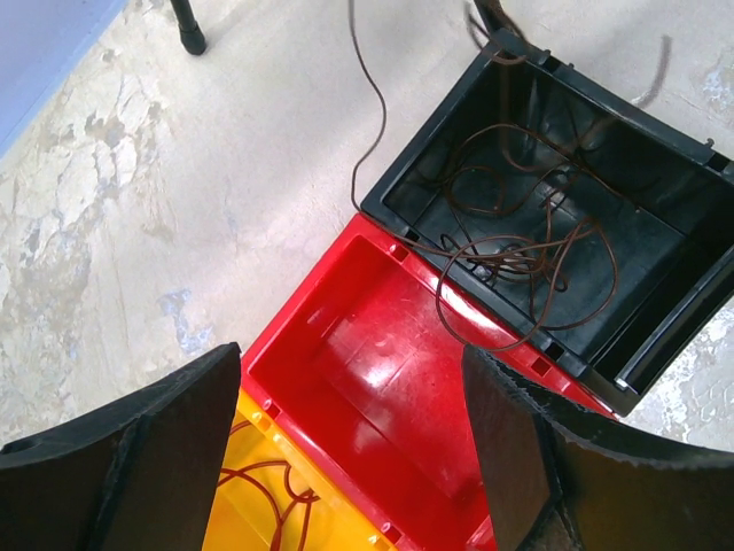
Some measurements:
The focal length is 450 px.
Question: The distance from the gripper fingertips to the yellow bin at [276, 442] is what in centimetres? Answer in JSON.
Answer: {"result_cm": 12.5}

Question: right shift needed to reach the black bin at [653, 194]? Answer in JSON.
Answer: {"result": true}

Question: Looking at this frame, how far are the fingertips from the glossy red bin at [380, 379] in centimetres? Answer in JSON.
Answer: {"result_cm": 16.8}

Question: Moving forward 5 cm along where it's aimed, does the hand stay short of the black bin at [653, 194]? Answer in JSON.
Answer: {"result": true}

